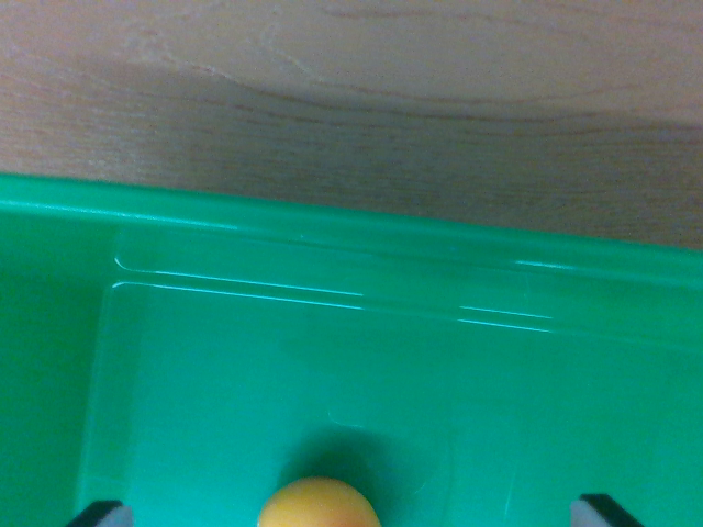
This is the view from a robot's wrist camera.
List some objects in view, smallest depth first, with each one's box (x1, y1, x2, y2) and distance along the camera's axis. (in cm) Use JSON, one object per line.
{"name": "orange fruit", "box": [258, 478, 380, 527], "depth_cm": 28.7}
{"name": "green plastic tray", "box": [0, 177, 703, 527], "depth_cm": 33.0}

